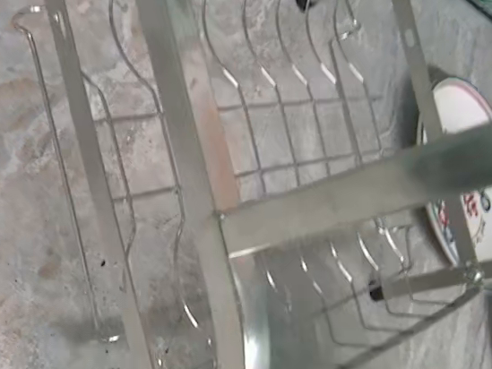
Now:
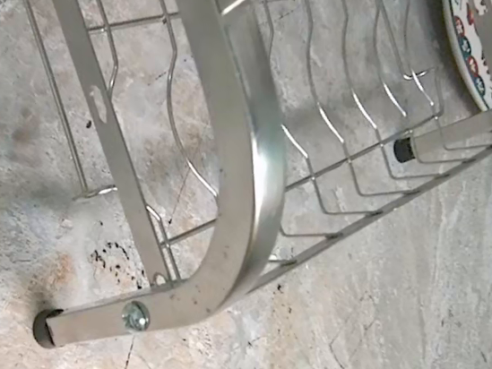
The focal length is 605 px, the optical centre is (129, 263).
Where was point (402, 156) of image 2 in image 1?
[374, 301]
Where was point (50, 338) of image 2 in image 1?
out of view
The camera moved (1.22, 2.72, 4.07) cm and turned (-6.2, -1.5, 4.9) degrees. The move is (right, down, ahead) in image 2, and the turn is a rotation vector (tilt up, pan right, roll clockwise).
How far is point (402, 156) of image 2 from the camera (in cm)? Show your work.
Same point in image 1: (374, 301)
Lens distortion: small, but non-square pixels can throw off triangulation
Depth ~ 43.4 cm
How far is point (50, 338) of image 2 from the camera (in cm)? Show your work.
Same point in image 1: out of view, so can't triangulate
Depth ~ 25.4 cm
